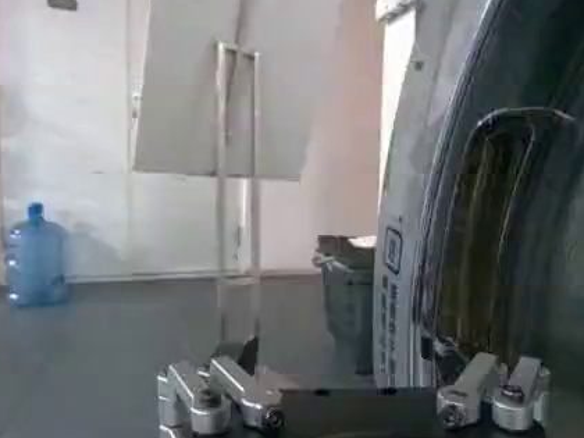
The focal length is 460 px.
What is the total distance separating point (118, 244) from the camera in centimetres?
262.6

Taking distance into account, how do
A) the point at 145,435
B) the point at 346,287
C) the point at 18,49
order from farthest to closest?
the point at 18,49 > the point at 346,287 > the point at 145,435

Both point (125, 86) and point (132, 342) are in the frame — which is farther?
point (125, 86)

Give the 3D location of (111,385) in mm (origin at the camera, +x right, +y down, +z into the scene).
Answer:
(-491, 457, 1277)

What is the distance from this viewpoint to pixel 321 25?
1377 millimetres

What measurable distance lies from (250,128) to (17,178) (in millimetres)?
1756

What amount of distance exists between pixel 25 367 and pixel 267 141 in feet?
3.241

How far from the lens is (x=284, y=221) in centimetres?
271.7

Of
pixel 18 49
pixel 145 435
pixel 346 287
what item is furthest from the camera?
pixel 18 49

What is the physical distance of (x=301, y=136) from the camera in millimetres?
1446

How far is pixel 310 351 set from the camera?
152.0 cm

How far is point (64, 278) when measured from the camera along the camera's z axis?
2.214m

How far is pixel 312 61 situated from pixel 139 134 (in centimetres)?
54.6

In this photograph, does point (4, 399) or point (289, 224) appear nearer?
point (4, 399)

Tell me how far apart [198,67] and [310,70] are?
347mm

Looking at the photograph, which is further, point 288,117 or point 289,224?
point 289,224

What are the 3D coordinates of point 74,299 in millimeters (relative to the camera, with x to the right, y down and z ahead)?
(-1039, 388, 2267)

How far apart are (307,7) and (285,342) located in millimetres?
1070

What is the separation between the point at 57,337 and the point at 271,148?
104.5cm

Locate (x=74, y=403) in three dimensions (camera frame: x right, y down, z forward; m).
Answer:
(-0.544, 0.464, 1.173)

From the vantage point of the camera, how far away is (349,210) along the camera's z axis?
108.91 inches

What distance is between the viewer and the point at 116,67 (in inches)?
102.14

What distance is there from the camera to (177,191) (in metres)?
2.676
